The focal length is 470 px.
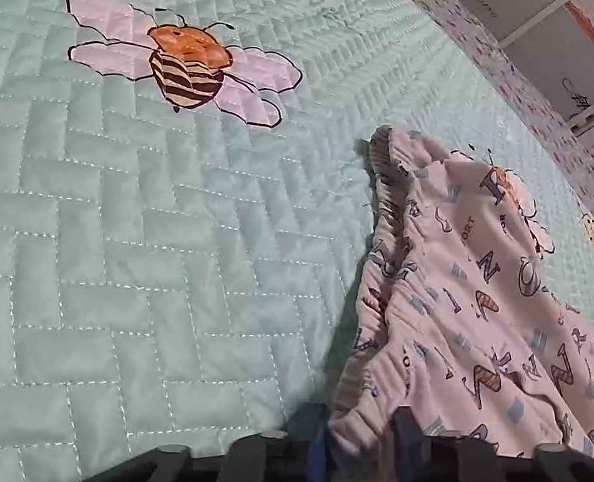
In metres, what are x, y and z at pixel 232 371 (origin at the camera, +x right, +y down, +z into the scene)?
(-0.022, 0.043, 0.150)

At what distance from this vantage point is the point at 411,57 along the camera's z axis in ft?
1.612

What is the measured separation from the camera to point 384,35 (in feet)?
1.544

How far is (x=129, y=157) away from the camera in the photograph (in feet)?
0.564

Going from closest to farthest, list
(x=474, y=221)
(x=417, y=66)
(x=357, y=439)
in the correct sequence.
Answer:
(x=357, y=439) → (x=474, y=221) → (x=417, y=66)

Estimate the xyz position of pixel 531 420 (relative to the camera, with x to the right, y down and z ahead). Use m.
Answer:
(0.125, 0.095, 0.214)

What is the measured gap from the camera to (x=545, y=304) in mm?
274

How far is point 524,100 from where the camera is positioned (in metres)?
0.959

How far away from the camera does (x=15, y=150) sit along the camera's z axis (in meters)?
0.140

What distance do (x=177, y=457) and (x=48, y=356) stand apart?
5.4cm

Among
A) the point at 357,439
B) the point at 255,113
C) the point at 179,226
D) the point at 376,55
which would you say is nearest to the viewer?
the point at 357,439

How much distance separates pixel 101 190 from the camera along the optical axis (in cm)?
15.5

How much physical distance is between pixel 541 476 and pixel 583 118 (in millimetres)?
2547

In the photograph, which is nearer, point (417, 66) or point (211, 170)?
point (211, 170)

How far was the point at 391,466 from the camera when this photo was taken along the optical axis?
126 millimetres

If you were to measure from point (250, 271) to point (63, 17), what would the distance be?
159mm

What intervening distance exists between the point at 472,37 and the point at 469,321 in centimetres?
97.5

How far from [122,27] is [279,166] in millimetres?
114

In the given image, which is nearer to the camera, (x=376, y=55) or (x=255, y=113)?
(x=255, y=113)

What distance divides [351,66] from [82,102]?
0.792 ft

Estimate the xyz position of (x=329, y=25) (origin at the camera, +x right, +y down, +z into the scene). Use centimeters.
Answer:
(2.4, -19.5, 38.8)

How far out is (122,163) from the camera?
6.63 inches
